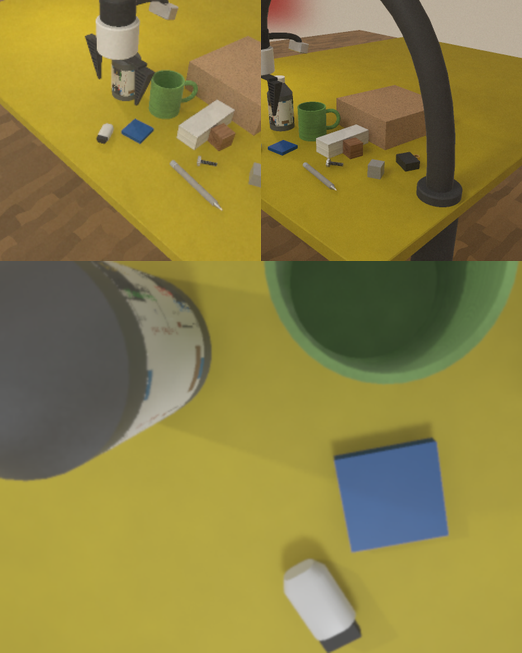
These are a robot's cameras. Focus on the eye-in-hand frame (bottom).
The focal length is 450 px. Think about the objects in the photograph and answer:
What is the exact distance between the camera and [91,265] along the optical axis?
0.125 m

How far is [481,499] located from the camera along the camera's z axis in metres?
0.215

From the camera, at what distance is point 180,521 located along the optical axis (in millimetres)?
238

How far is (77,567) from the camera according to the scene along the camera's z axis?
0.251 metres

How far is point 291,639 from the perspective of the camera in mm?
249

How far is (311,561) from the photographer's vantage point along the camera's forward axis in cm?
22.8

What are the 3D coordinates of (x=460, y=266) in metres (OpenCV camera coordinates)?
(0.072, -0.068, 0.155)

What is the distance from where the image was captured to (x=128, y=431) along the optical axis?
0.142m

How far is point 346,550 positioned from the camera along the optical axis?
231 mm

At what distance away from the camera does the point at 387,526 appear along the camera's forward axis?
0.216 metres
